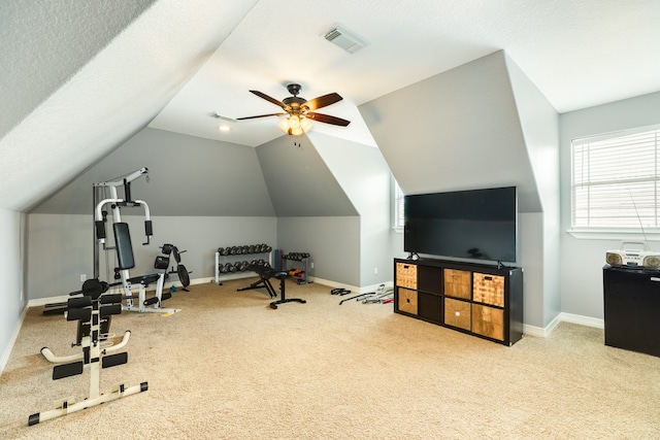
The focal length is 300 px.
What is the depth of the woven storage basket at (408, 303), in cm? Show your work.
Opposite edges: (407, 289), (407, 313)
True size ≈ 35.5 cm
Size in pixels = 313 - 289 = 24 px
Depth = focal length · true size / size in pixels = 300 · 35.5 / 24 = 443.8 cm
